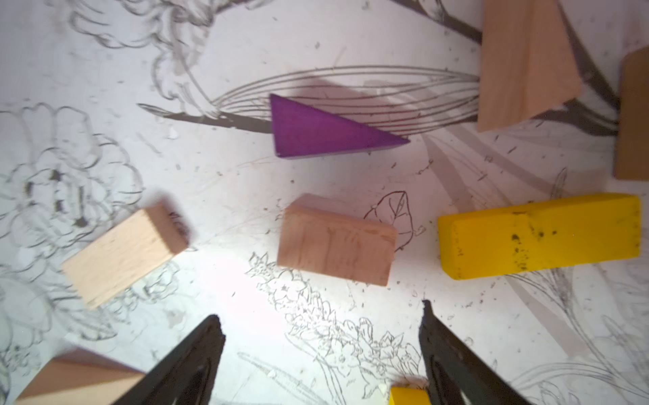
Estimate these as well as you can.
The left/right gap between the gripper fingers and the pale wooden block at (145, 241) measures 95mm left.
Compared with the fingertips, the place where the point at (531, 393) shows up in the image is lower.
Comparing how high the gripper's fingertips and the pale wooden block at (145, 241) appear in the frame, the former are lower.
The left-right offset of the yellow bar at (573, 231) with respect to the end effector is 125mm right.
